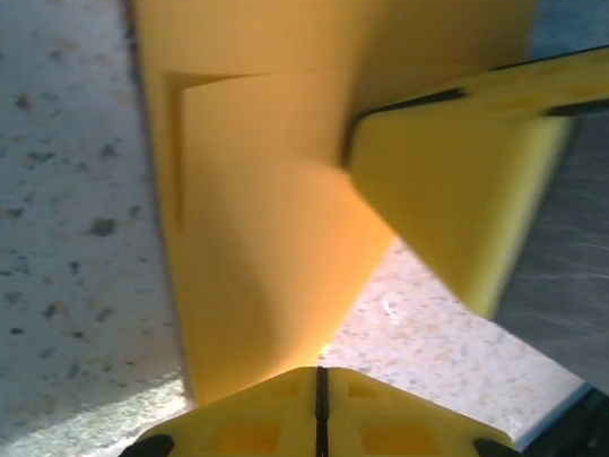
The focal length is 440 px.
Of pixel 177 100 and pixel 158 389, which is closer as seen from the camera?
pixel 177 100

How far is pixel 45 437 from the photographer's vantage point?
0.080 meters

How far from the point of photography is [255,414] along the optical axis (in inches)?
2.75

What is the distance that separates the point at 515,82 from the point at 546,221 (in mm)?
34

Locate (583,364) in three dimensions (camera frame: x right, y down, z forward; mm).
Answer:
(48, 23, 74)

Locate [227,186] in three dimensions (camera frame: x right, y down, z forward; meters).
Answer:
(-0.014, -0.008, 0.081)

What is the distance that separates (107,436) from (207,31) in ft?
0.255

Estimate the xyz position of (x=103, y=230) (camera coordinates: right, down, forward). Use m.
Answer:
(-0.032, 0.000, 0.071)

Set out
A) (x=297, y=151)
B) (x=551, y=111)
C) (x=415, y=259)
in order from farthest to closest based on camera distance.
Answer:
(x=415, y=259) > (x=297, y=151) > (x=551, y=111)

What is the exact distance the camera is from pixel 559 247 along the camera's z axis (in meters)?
0.066

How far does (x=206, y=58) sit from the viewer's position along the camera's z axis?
69 millimetres

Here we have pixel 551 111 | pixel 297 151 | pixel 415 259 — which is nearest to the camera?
pixel 551 111

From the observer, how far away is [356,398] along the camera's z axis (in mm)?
74

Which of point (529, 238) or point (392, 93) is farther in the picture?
point (392, 93)

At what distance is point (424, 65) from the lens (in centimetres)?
9.7

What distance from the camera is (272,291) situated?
9.7 cm

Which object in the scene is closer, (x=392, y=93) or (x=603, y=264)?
(x=603, y=264)

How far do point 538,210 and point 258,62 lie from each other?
51mm

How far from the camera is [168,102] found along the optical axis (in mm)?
69

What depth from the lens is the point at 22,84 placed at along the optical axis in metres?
0.058

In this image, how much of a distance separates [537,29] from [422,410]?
10.4 centimetres

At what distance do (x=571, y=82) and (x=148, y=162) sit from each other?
0.073m

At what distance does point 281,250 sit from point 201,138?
0.031m
